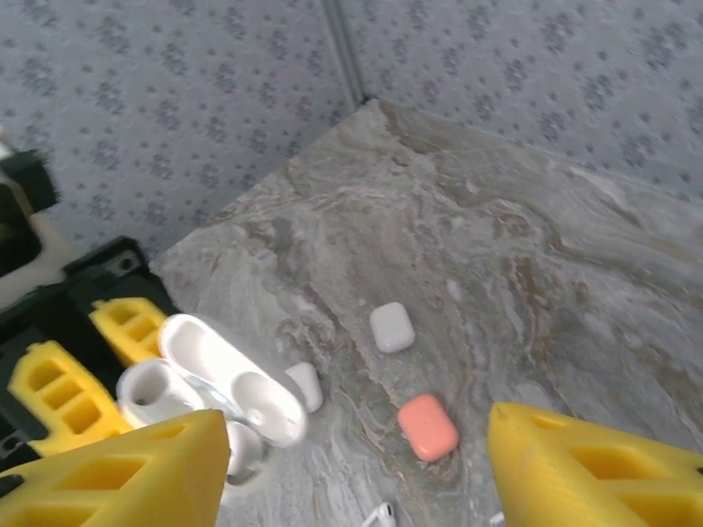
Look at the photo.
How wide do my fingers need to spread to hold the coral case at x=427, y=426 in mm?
About 45 millimeters, judging by the image.

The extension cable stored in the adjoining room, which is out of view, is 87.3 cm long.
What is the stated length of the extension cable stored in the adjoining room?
87.3 cm

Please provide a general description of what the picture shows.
The picture shows several small objects on a marbled surface beside patterned walls, with a gripper in the foreground and another with yellow fingers at the left near a white elongated object.

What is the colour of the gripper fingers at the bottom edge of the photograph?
They are yellow.

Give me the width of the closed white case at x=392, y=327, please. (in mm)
Close to 45 millimeters.

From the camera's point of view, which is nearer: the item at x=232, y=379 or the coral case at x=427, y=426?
Closer: the item at x=232, y=379

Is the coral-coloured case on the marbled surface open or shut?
The coral-coloured case is shut.

